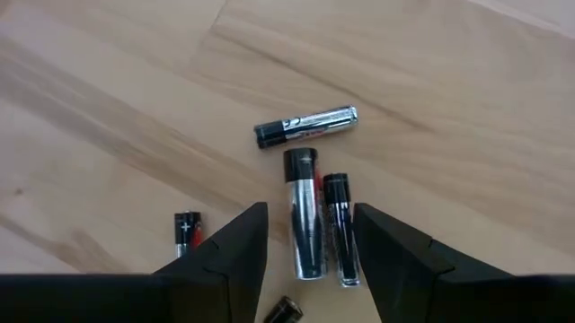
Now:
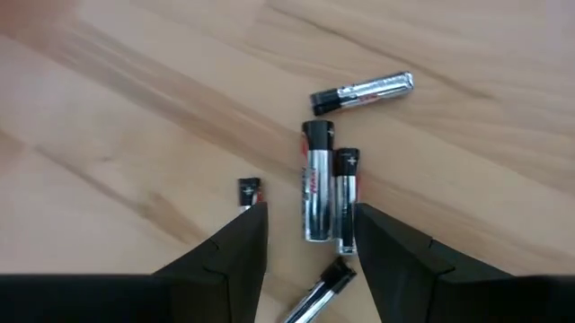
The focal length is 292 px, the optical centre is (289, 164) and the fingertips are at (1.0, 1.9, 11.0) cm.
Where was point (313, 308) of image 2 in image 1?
out of view
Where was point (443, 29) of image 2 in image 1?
[385, 63]
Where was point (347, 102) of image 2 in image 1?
[292, 135]
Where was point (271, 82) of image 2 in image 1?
[216, 112]
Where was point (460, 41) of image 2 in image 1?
[401, 76]
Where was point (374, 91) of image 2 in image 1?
[320, 123]
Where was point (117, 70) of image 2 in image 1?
[44, 93]
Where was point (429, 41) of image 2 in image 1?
[372, 75]
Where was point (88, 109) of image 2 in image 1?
[2, 134]
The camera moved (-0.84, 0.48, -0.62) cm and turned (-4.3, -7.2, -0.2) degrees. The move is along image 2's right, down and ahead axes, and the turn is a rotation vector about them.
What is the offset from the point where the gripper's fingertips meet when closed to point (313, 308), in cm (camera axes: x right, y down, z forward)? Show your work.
Same point in image 1: out of view, so can't triangulate
Depth by eye ≈ 11.7 cm
Right of the camera = (x - centre x) × depth / focal length = (313 - 289) × 11.7 / 292 = 1.0 cm
Down from the camera = (y - centre y) × depth / focal length = (308 - 164) × 11.7 / 292 = 5.8 cm
From the fingertips = (right, down, depth) - fingertips = (1.0, 5.8, 11.7) - (1.0, 1.9, 11.0) = (0.0, 3.9, 0.7) cm
If I closed now, would that point be between the fingertips? no
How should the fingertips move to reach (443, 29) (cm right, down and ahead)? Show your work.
Same point in image 1: (385, 63)
Lens distortion: small, but the point shifts too little to triangulate reliably
Depth by eye ≈ 12.8 cm
Right of the camera = (x - centre x) × depth / focal length = (443 - 289) × 12.8 / 292 = 6.8 cm
Down from the camera = (y - centre y) × depth / focal length = (29 - 164) × 12.8 / 292 = -5.9 cm
From the fingertips = (right, down, depth) - fingertips = (6.8, -5.9, 12.8) - (1.0, 1.9, 11.0) = (5.8, -7.8, 1.8) cm
If I closed now, would that point be between the fingertips? no
